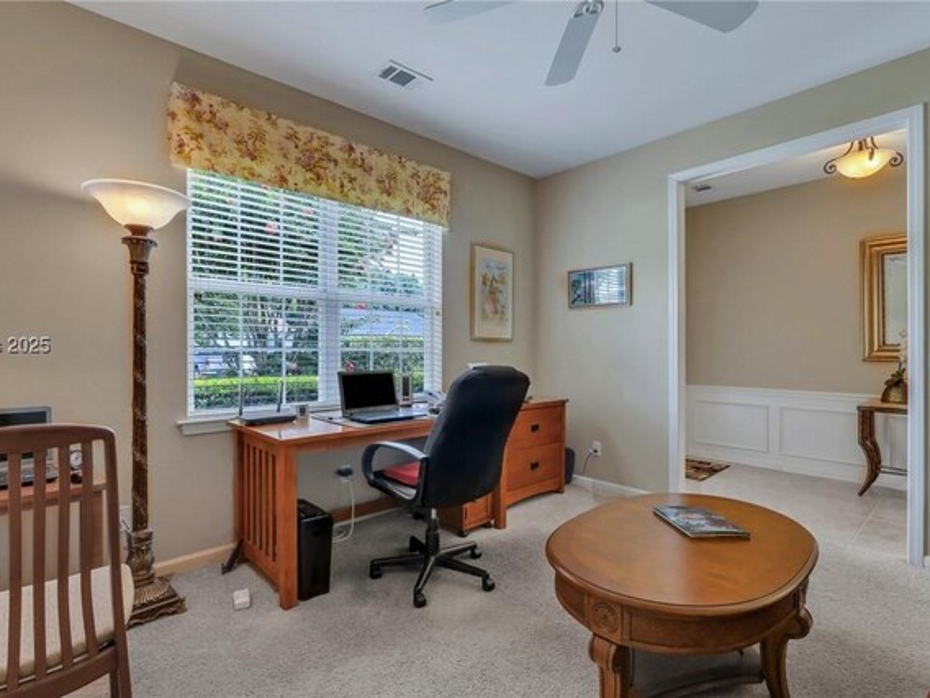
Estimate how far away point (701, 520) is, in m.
1.641
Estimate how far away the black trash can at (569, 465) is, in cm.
384.0
